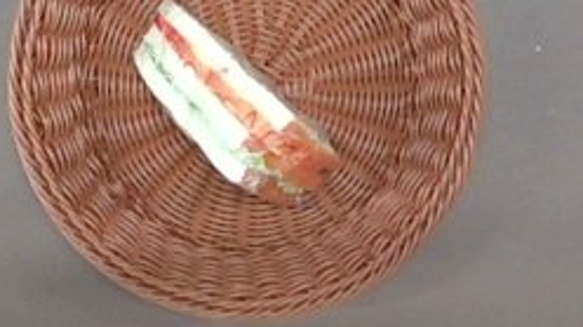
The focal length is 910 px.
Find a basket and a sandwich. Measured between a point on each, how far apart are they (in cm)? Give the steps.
Basket: at (85, 130), depth ≈ 60.6 cm
Sandwich: at (233, 104), depth ≈ 50.6 cm
Gap in the image plane ≈ 10.1 cm
Depth gap = 60.6 - 50.6 = 10.0 cm
Distance = √(gap in the image plane² + depth gap²) = √(10.1² + 10.0²) = 14.2 cm
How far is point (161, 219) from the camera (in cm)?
62.2
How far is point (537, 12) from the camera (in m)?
0.609
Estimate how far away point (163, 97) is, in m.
0.545
